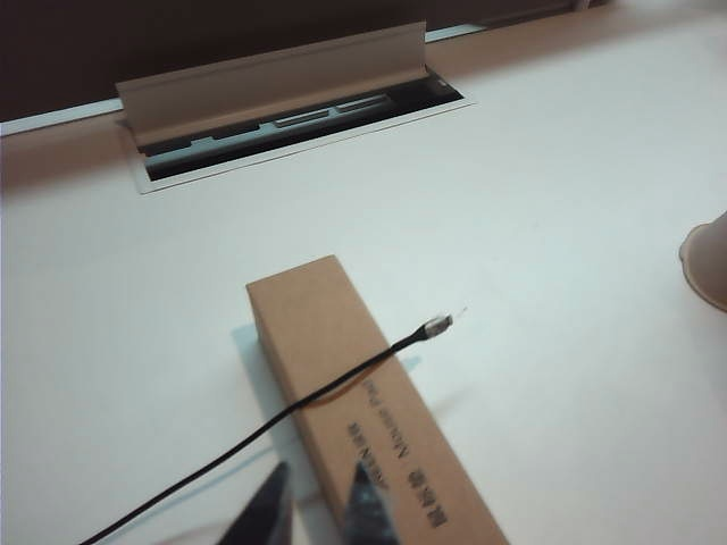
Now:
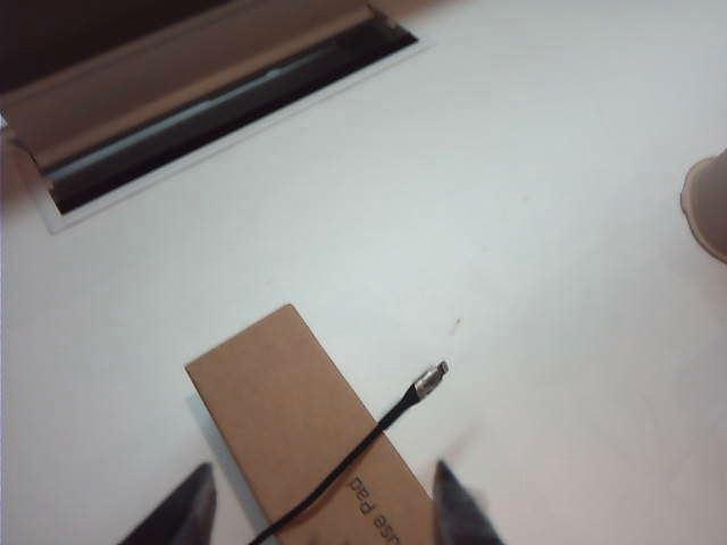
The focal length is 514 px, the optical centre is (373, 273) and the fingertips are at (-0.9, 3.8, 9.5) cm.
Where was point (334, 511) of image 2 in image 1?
[348, 400]
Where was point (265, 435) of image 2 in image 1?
[301, 340]
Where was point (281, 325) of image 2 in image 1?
[324, 268]
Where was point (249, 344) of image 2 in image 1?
[298, 276]
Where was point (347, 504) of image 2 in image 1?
[359, 397]
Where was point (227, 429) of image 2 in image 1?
[273, 332]
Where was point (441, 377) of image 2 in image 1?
[447, 326]
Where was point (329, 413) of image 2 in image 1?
[354, 334]
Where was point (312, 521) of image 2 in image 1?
[330, 405]
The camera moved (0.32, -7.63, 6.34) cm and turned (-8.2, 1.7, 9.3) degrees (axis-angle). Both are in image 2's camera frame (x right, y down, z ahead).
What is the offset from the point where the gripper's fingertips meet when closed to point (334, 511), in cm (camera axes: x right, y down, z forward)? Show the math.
Match in image 1: (348, 400)
Lens distortion: small
With the camera's turn undone = (348, 400) rotated by (8.2, -1.7, -9.3) degrees = (348, 328)
Disparity in y = 328 - 511 = -183 px
Pixels from centre = 328 - 273 = 55 px
Depth = (focal length · move down - pixels from centre · move ahead) / disparity = (514 · (-7.63) - 55 · 6.34) / (-183) = (-3921.82 - 348.7) / (-183) = -4270.52 / (-183) = 23.3 cm
Right of the camera = (x - centre x) · depth / focal length = (334 - 373) · 23.3 / 514 = -1.8 cm
Down from the camera = (y - centre y) · depth / focal length = (511 - 273) · 23.3 / 514 = 10.8 cm
Offset = (right, down, depth) - fingertips = (-1.8, 10.8, 23.3) - (-0.9, 3.8, 9.5) = (-0.9, 7.0, 13.8) cm
If I closed now, would that point be between the fingertips? no
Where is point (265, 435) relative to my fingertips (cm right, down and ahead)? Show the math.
Match in image 1: (301, 340)
Lens distortion: small
With the camera's turn undone = (301, 340) rotated by (8.2, -1.7, -9.3) degrees = (292, 278)
Disparity in y = 278 - 435 = -157 px
Pixels from centre = 278 - 273 = 5 px
Depth = (focal length · move down - pixels from centre · move ahead) / disparity = (514 · (-7.63) - 5 · 6.34) / (-157) = (-3921.82 - 31.7) / (-157) = -3953.52 / (-157) = 25.2 cm
Right of the camera = (x - centre x) · depth / focal length = (265 - 373) · 25.2 / 514 = -5.3 cm
Down from the camera = (y - centre y) · depth / focal length = (435 - 273) · 25.2 / 514 = 7.9 cm
Offset = (right, down, depth) - fingertips = (-5.3, 7.9, 25.2) - (-0.9, 3.8, 9.5) = (-4.4, 4.1, 15.7) cm
If I closed now, would that point be between the fingertips? no
